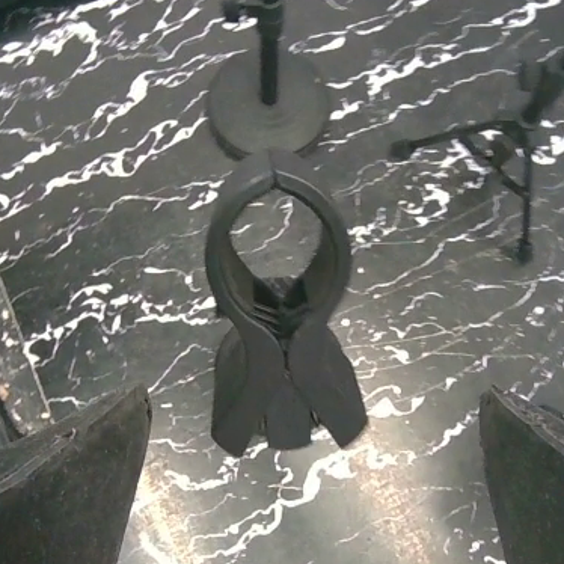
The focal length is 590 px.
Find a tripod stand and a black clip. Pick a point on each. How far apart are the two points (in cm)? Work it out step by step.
Tripod stand: pixel (546, 80), depth ≈ 39.5 cm
Black clip: pixel (284, 371), depth ≈ 19.1 cm
Offset across the image ≈ 24.2 cm
Depth offset = 39.5 - 19.1 = 20.4 cm
Distance = √(offset across the image² + depth offset²) = √(24.2² + 20.4²) = 31.7 cm
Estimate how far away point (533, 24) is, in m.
0.585
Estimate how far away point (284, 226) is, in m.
0.529
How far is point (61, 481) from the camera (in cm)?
9.9
